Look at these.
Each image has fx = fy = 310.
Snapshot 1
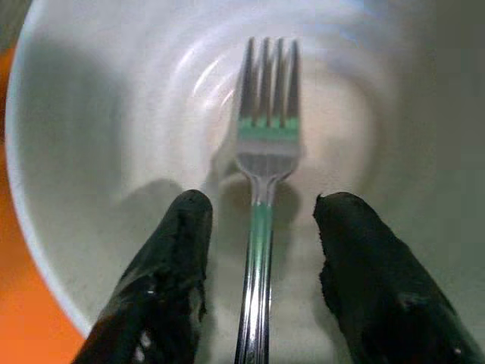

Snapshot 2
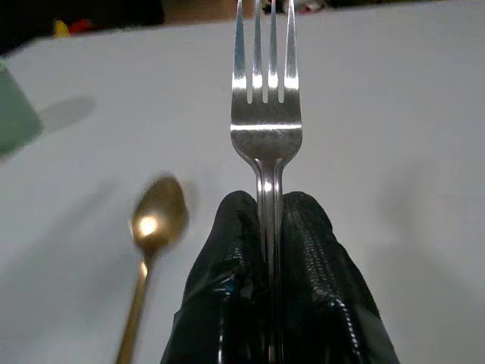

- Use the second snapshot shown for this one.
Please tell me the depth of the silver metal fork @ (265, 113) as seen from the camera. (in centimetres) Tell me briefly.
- Roughly 11.7 cm from the viewpoint.
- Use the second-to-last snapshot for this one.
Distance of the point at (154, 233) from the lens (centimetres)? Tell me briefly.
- Roughly 7.7 cm from the viewpoint.
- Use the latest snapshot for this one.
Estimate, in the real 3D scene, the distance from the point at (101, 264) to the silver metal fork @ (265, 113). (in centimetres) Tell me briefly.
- roughly 16.4 cm
